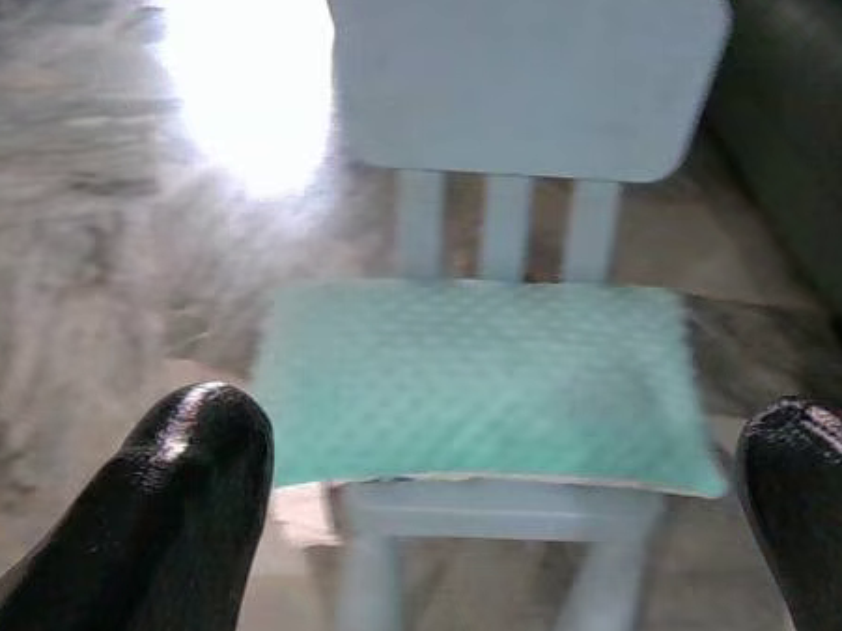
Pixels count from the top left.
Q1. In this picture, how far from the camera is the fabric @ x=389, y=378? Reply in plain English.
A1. From where the picture was taken, the fabric @ x=389, y=378 is about 0.672 m away.

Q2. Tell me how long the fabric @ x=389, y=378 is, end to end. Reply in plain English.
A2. The estimated length of the fabric @ x=389, y=378 is 0.400 m.

